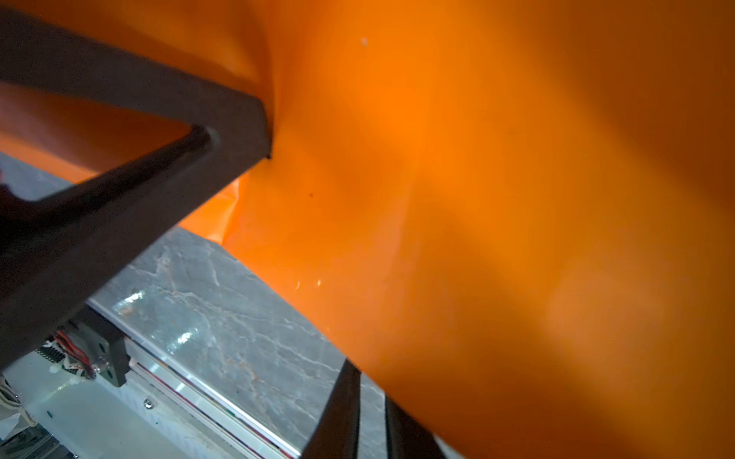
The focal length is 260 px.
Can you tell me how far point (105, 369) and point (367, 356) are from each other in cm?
26.6

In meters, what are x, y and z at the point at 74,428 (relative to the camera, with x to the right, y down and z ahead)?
(-0.460, 0.301, 0.400)

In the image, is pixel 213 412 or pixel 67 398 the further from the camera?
pixel 67 398

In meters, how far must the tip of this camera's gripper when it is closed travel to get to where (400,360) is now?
0.01

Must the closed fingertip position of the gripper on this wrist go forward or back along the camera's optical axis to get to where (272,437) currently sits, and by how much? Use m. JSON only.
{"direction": "forward", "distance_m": 0.083}

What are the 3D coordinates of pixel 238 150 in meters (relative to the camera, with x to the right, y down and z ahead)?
(-0.037, -0.018, 0.072)

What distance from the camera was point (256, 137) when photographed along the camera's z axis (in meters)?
0.07

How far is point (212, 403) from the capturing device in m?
0.20

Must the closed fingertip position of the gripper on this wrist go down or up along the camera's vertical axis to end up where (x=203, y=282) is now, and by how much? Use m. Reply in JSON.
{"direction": "up", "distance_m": 0.020}

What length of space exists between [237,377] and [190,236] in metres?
0.09

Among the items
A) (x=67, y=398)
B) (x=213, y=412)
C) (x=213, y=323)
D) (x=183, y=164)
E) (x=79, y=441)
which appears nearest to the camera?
(x=183, y=164)

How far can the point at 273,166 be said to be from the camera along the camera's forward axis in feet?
0.28

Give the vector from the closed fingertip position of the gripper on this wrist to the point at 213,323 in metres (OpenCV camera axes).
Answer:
(-0.089, 0.004, 0.053)

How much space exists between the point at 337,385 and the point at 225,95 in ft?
0.26

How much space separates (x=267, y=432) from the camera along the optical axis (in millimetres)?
176

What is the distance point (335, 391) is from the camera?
2.90 inches

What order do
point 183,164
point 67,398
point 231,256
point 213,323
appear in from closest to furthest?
point 183,164, point 231,256, point 213,323, point 67,398

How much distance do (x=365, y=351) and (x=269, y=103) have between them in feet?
0.27

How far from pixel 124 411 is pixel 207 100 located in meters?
0.37

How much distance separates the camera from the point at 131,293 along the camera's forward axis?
6.82 inches

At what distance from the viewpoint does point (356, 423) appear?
6.9cm

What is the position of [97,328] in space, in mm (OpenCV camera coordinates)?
(-216, 80, 204)

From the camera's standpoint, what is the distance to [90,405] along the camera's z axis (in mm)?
314

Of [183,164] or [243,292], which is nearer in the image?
[183,164]

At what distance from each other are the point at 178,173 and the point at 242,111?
22 millimetres

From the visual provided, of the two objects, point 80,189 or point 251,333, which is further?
point 251,333

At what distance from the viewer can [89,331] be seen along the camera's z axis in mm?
205
